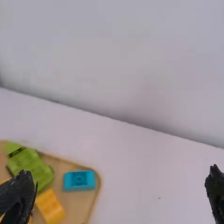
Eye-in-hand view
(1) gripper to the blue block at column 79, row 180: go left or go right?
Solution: left
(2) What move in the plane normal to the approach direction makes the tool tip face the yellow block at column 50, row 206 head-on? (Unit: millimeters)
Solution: 115 millimetres to the left and 208 millimetres down
